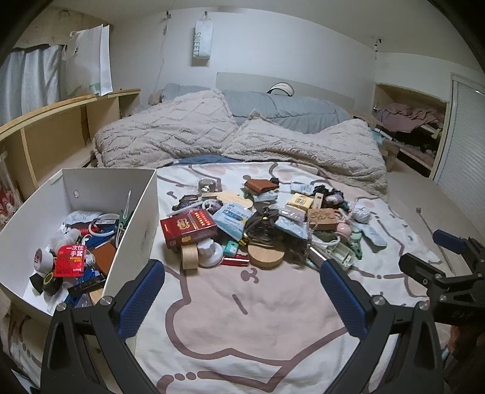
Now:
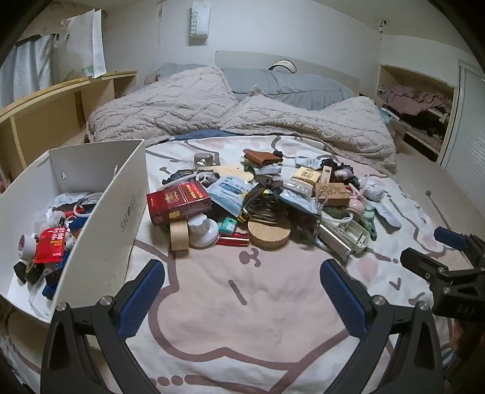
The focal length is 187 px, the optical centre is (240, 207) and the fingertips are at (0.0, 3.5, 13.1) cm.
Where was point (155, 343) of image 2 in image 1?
[172, 346]
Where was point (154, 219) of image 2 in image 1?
[168, 243]
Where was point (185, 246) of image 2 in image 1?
[195, 265]
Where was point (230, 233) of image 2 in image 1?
[233, 255]
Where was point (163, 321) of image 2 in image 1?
[178, 328]
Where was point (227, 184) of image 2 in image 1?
[230, 211]
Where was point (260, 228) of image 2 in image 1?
[259, 250]
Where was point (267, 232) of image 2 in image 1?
[264, 254]
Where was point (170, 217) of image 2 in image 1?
[182, 241]
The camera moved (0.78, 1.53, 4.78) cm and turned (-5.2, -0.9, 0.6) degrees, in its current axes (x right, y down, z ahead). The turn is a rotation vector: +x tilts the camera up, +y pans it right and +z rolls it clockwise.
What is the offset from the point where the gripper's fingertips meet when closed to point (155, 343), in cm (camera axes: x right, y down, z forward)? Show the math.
In image 1: (172, 346)
Lens distortion: too large to triangulate
Depth by eye ≈ 13.9 cm
Right of the camera ≈ -8.7 cm
Down from the camera ≈ 14.0 cm
From the fingertips = (right, down, depth) - fingertips = (-8.7, 14.0, 13.9) - (0.0, 3.5, 13.1) = (-8.7, 10.5, 0.8) cm
If I closed now, would that point be between the fingertips? no
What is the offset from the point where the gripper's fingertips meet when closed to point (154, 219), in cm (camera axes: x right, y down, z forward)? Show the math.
In image 1: (168, 243)
Lens distortion: too large to triangulate
Depth by eye ≈ 22.7 cm
Right of the camera ≈ -11.4 cm
Down from the camera ≈ 1.5 cm
From the fingertips = (right, down, depth) - fingertips = (-11.4, 1.5, 22.7) - (0.0, 3.5, 13.1) = (-11.4, -2.0, 9.6) cm
If I closed now, would that point be between the fingertips? no
